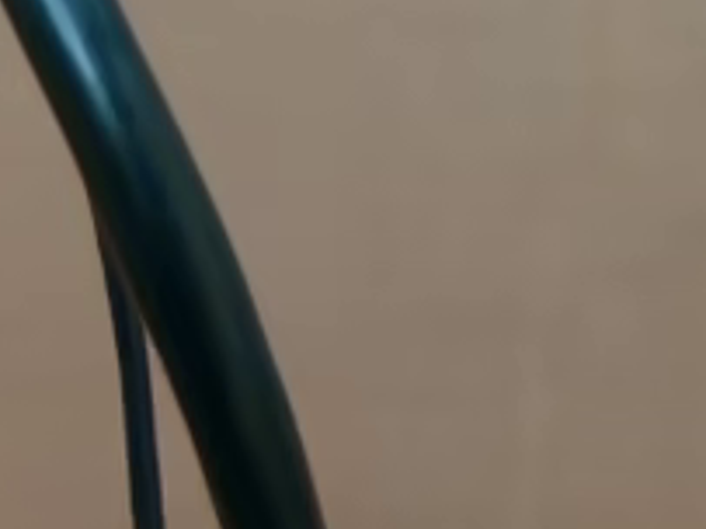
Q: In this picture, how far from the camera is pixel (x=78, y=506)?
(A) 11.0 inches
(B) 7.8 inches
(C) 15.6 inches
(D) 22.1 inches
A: D
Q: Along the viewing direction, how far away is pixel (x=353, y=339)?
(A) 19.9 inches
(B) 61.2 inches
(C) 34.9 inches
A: A
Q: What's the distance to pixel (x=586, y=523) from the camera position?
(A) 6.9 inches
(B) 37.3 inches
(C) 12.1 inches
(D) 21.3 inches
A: D
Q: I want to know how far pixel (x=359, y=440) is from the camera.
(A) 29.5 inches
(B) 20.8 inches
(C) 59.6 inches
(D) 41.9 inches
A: B
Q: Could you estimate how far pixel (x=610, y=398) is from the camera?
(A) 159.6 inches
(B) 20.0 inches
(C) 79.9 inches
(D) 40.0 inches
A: B
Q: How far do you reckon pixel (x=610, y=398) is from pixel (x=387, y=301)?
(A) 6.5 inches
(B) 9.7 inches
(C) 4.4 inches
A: C
